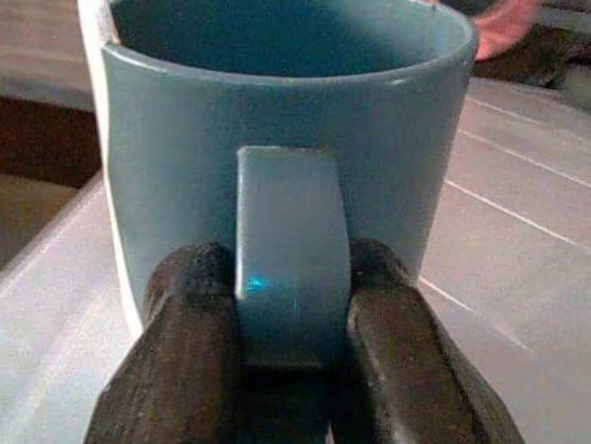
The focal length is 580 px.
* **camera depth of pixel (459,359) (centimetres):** 7
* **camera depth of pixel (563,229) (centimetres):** 33
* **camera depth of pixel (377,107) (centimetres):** 10
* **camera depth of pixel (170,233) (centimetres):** 11
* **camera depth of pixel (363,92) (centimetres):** 9
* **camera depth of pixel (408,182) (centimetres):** 11
